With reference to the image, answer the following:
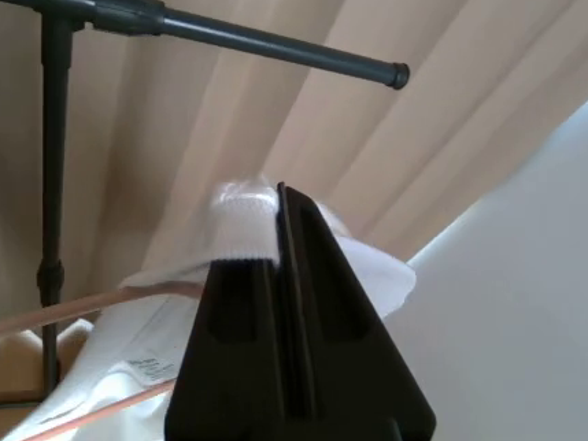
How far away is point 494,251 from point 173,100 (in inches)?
32.86

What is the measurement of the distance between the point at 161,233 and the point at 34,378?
57.0 cm

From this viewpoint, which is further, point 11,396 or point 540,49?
point 11,396

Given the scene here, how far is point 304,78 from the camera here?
71.1cm

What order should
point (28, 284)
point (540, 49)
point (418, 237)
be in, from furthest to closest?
point (418, 237) > point (28, 284) > point (540, 49)

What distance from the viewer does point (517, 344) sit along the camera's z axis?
1.047 m

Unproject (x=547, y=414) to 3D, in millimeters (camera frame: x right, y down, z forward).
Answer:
(511, 396, 976)

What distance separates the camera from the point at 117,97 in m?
0.686

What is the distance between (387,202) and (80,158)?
2.192 ft

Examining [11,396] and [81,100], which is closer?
[81,100]

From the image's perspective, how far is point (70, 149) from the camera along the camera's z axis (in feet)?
2.356

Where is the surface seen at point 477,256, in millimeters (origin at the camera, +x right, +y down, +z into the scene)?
(443, 88, 1160)

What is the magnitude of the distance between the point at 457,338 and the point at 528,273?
25.1 cm

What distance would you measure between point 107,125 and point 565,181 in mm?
921

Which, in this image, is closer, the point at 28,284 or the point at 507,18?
the point at 507,18

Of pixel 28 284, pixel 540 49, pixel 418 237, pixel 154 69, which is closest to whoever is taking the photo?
pixel 154 69

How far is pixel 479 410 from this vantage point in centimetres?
111.1

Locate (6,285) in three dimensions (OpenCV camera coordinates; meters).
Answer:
(-0.685, 0.155, 0.976)

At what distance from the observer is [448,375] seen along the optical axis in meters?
1.193

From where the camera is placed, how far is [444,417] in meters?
1.183

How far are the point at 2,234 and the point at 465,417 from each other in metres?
1.140

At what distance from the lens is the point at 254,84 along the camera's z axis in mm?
700

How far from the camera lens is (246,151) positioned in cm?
81.0
